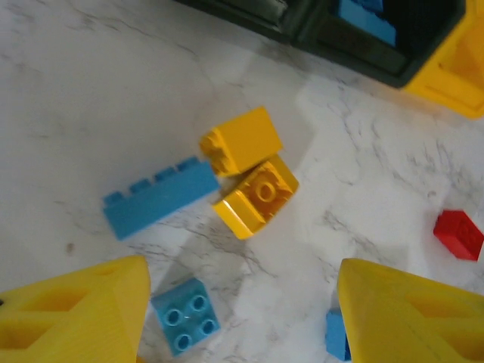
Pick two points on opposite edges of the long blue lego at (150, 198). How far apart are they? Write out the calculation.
Physical size ≈ 6.2 cm
Edge pixels: (108, 221), (211, 168)
Size in pixels = √((211 − 108)² + (221 − 168)²) = 116 px
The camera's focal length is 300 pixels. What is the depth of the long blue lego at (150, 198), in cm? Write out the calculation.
Depth = focal length × physical size ÷ size in pixels = 300 × 6.2 ÷ 116 = 16.0 cm
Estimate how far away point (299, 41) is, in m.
0.21
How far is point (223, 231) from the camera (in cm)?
20.9
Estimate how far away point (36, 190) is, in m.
0.16
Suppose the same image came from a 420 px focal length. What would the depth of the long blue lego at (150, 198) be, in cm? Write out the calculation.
Depth = focal length × physical size ÷ size in pixels = 420 × 6.2 ÷ 116 = 22.4 cm
